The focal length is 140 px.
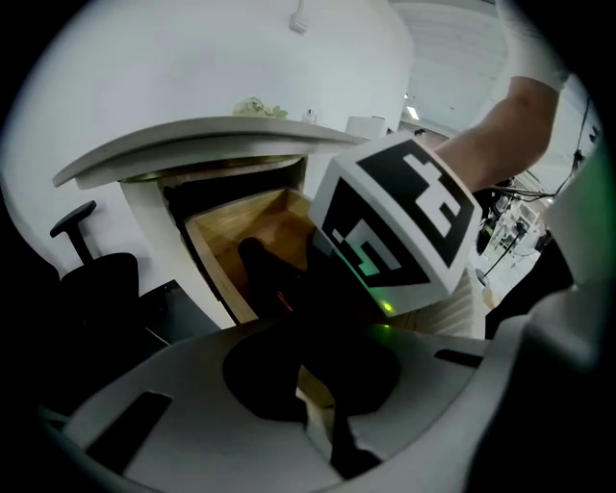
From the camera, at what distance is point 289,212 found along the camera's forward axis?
323 millimetres

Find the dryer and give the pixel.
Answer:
(273, 280)

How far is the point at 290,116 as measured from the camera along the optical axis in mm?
587

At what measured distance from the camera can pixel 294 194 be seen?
30.0cm

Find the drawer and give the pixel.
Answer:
[255, 217]

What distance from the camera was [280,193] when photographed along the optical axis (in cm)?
29.3

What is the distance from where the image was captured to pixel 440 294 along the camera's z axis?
0.046m

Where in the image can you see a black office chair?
(96, 265)
